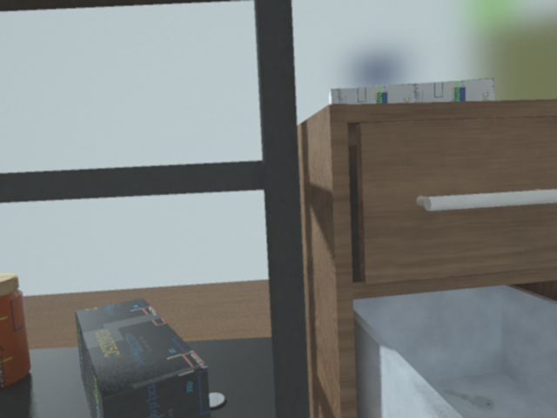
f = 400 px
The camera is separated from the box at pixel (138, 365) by eleven inches.
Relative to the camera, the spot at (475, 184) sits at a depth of fourteen inches.
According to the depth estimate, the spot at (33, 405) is fourteen inches from the camera.
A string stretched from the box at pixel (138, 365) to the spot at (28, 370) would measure nine inches.
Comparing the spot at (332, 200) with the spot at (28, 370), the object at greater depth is the spot at (28, 370).
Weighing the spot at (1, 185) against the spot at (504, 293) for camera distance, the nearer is the spot at (1, 185).
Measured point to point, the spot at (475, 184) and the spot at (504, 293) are eight inches apart.
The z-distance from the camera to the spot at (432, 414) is ten inches.
